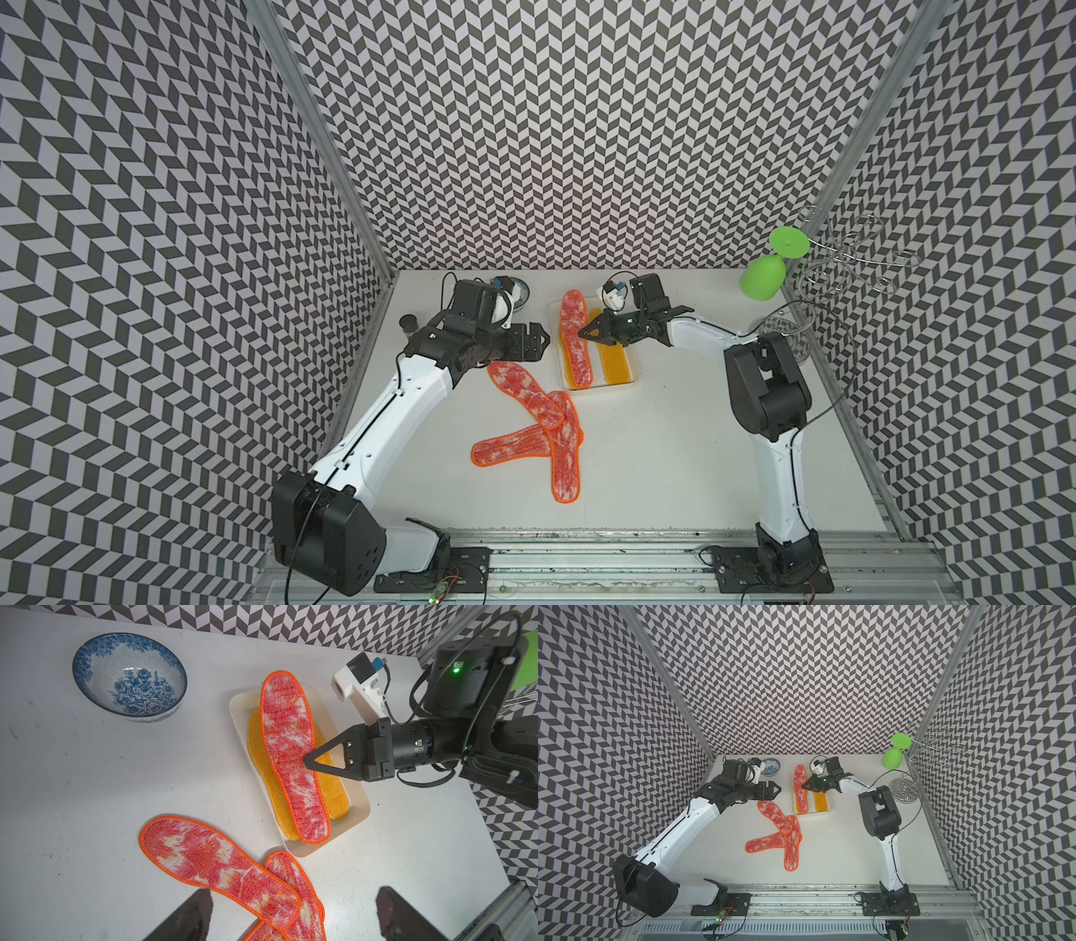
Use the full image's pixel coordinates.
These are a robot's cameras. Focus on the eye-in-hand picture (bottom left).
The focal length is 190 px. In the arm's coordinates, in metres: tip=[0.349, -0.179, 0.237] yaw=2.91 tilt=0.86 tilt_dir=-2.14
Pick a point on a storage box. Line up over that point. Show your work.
Storage box: at (238, 727)
Going straight down, the gripper lands at: (231, 863)
Gap right in the picture: about -0.006 m (measured in the arm's xy plane; from this camera angle, the point appears right of the landing spot)
Gap up in the picture: about 0.221 m
Picture right, in the arm's axes = (cos(yaw), sin(yaw)) = (cos(2.91), sin(2.91)) = (-0.973, 0.230)
Picture up, in the arm's axes = (-sin(yaw), cos(yaw)) = (-0.230, -0.973)
Move = gap right * picture right + gap up * picture up = -0.006 * (-0.973, 0.230) + 0.221 * (-0.230, -0.973) = (-0.045, -0.216) m
Target = tip + move = (0.349, -0.179) + (-0.045, -0.216) = (0.304, -0.395) m
Length of the move = sqrt((-0.045)^2 + (-0.216)^2) = 0.221 m
Lined up already (within 0.02 m)? 0.221 >= 0.02, so no
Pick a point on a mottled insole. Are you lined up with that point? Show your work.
Mottled insole: at (291, 757)
Going straight down, the gripper lands at: (231, 863)
Gap right in the picture: about 0.068 m
Gap up in the picture: about 0.143 m
Picture right, in the arm's axes = (cos(yaw), sin(yaw)) = (cos(2.91), sin(2.91)) = (-0.973, 0.230)
Picture up, in the arm's axes = (-sin(yaw), cos(yaw)) = (-0.230, -0.973)
Move = gap right * picture right + gap up * picture up = 0.068 * (-0.973, 0.230) + 0.143 * (-0.230, -0.973) = (-0.099, -0.123) m
Target = tip + move = (0.349, -0.179) + (-0.099, -0.123) = (0.250, -0.302) m
Length of the move = sqrt((-0.099)^2 + (-0.123)^2) = 0.158 m
Lined up (within 0.02 m)? 0.158 >= 0.02, so no
